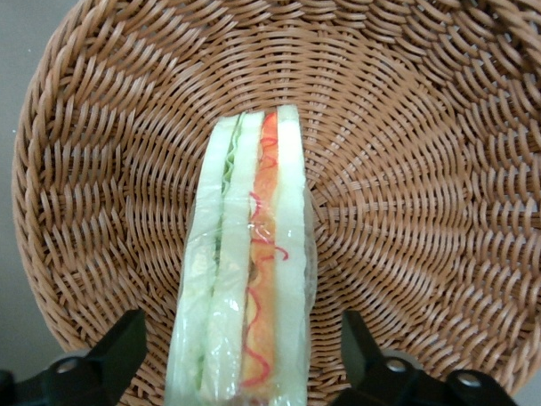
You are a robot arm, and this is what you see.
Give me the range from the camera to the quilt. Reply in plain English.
I can't tell, because I don't see any quilt.
Find a sandwich. Give the pixel, then the depth in centimeters.
(247,291), 12.7 cm
Give me the range from the camera to the basket at (430,166). Reply in plain English.
I'd estimate 20.0 cm.
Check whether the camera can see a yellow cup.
No.
Guess how far the point at (447,279) is from the lens. Reply in plain English.
I'd estimate 21.5 cm.
